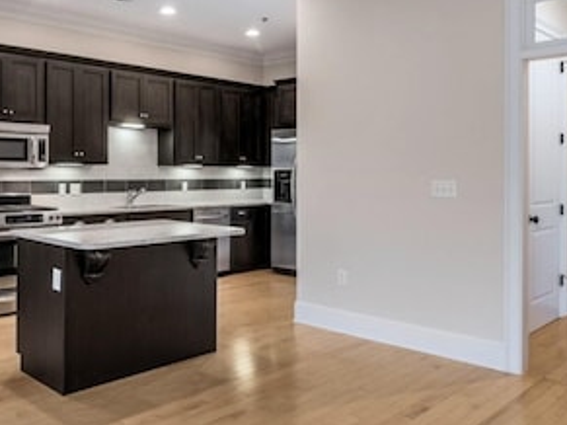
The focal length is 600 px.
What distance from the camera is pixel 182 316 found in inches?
159

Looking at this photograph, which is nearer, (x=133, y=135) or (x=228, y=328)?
(x=228, y=328)

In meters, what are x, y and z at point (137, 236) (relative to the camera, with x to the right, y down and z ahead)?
(-0.92, 0.15, 3.61)

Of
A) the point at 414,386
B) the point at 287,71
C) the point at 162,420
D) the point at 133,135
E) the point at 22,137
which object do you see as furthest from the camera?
the point at 287,71

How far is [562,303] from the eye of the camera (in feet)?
19.3

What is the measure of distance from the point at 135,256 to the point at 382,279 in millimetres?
2005

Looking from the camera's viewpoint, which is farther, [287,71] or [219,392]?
[287,71]

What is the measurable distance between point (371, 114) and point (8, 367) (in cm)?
322

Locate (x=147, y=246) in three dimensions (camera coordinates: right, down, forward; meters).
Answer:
(-0.88, 0.22, 3.73)

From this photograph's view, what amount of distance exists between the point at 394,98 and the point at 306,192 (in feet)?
3.54

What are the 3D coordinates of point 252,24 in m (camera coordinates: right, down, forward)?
(-0.38, -2.15, 6.70)

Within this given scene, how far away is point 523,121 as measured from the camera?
13.5 ft

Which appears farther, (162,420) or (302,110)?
(302,110)

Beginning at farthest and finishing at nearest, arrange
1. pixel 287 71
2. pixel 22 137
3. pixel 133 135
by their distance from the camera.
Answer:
pixel 287 71 → pixel 133 135 → pixel 22 137

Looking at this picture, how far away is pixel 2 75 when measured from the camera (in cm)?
521

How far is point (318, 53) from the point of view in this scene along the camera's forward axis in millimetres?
5052

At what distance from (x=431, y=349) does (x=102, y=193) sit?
3.92 metres

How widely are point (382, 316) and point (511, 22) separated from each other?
7.41 ft

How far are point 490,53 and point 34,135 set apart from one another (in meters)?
4.01

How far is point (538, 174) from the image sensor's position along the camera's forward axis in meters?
5.34

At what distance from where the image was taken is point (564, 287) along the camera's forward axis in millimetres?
5914

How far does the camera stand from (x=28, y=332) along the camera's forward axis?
3.63 m

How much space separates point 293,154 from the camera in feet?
24.7
